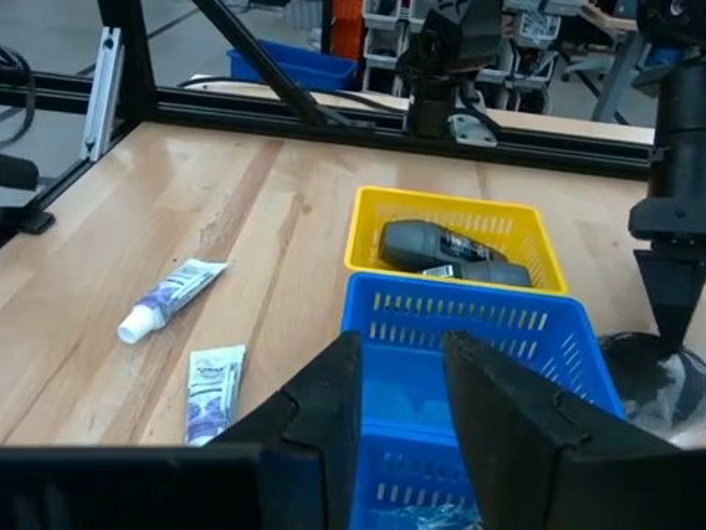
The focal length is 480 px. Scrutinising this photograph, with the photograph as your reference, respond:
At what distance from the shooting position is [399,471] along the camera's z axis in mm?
235

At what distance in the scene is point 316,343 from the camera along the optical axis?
0.34 metres

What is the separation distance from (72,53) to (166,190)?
320.2 cm

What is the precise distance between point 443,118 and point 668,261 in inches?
12.83

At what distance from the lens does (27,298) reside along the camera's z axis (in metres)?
0.35

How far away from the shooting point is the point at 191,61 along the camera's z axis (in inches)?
119.88

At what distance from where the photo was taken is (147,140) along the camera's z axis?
551 millimetres

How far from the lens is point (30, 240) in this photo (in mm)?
396

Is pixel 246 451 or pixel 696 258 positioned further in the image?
pixel 696 258

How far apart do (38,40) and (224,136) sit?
11.293 ft

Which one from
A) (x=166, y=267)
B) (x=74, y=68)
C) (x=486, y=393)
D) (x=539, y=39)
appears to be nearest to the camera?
(x=486, y=393)

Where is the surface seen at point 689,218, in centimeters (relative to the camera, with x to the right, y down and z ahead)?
(19.9, -2.7, 27.9)

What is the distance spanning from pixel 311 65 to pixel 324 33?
301 millimetres

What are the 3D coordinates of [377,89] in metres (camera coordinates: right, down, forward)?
(0.107, -0.782, 2.116)

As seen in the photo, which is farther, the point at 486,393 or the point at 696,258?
the point at 696,258

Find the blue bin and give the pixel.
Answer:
[480, 327]

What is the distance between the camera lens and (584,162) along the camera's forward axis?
572mm

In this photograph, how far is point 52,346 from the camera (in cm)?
31.4
